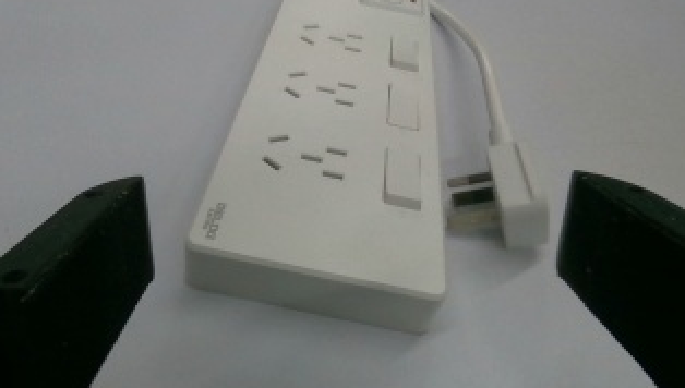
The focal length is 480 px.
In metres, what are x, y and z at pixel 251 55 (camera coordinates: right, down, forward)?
(-0.051, -0.078, 0.258)

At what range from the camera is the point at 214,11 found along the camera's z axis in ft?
0.92

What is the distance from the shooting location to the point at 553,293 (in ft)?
0.64

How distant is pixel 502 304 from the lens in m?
0.19

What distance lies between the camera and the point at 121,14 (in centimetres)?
26.2

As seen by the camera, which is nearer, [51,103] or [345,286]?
[345,286]

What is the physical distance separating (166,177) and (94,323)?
4.93 inches

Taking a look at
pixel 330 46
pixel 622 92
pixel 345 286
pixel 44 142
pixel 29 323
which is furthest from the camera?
pixel 622 92

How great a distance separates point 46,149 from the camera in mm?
189

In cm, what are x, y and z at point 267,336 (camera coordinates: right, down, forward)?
(-2.5, 4.8, 15.9)

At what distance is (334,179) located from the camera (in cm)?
17.7

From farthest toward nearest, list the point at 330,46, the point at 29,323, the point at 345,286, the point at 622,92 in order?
the point at 622,92, the point at 330,46, the point at 345,286, the point at 29,323

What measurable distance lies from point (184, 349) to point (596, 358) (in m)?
0.14

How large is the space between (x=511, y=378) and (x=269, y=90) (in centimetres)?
14.4

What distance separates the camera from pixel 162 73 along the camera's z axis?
0.23m

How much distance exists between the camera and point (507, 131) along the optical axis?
8.46 inches

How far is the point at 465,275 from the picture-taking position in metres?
0.19

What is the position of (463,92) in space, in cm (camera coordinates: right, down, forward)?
(6.8, -5.8, 27.3)

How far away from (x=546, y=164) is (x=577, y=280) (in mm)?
160

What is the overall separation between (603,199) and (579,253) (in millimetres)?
13

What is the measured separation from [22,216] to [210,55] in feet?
0.42

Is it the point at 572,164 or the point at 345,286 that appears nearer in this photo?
the point at 345,286

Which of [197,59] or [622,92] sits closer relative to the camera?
[197,59]
